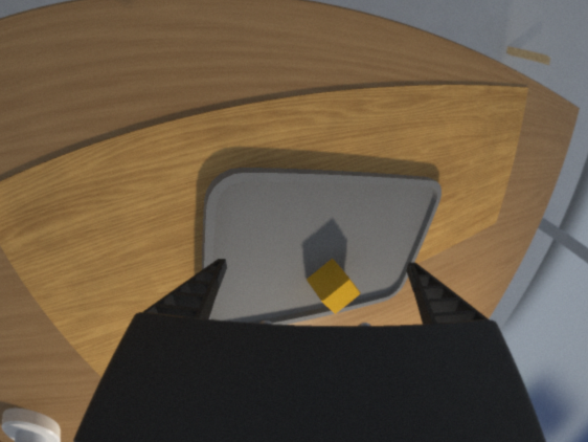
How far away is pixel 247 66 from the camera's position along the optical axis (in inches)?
7.43

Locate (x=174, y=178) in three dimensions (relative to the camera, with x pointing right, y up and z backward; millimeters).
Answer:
(-84, 30, -205)

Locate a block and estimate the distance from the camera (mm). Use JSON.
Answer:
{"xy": [333, 286], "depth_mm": 284}

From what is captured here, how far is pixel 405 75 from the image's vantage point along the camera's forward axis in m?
0.241

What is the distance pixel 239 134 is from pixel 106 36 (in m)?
0.115

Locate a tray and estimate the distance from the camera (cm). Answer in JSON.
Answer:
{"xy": [309, 231], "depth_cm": 27.7}

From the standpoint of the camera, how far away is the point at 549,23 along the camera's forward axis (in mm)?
1261

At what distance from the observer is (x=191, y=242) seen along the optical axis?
236mm

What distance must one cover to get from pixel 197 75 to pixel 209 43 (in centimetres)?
2.3

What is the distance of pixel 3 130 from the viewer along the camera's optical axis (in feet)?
0.436

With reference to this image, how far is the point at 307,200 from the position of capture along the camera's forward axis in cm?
25.9

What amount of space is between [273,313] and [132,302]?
0.144 metres

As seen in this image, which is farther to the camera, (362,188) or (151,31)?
(362,188)

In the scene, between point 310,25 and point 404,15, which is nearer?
point 310,25

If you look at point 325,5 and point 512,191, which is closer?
point 325,5

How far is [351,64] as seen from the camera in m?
0.217

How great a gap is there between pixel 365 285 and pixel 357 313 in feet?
0.193

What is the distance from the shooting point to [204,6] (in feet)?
0.512

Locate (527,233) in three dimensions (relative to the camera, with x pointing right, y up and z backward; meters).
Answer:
(0.542, -0.027, -0.573)
